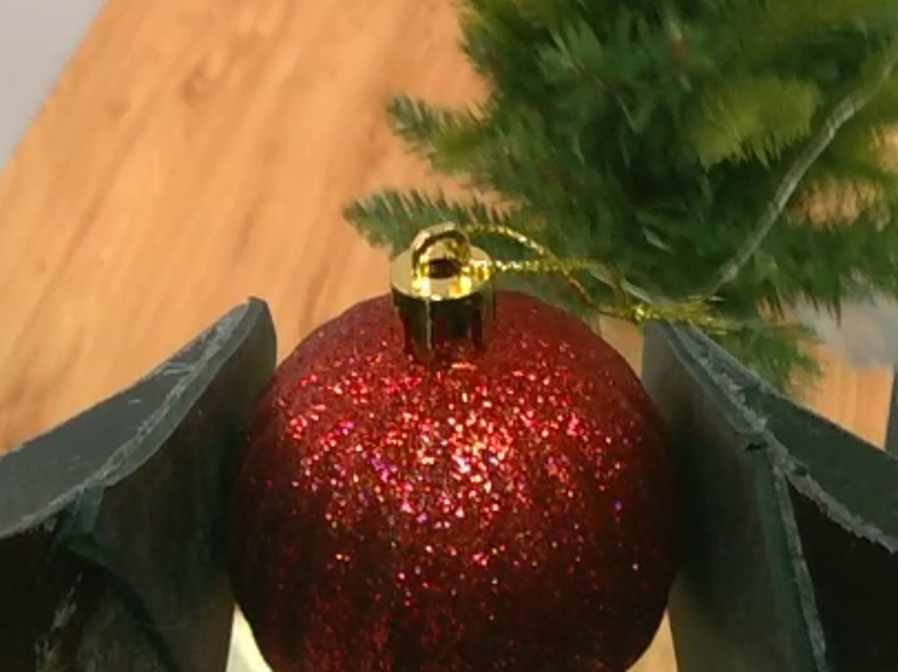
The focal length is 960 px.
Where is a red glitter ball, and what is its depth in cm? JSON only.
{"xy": [452, 516], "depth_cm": 9.9}
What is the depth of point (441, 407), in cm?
10.3
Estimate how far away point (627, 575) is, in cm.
10.4
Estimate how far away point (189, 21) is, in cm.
83.8
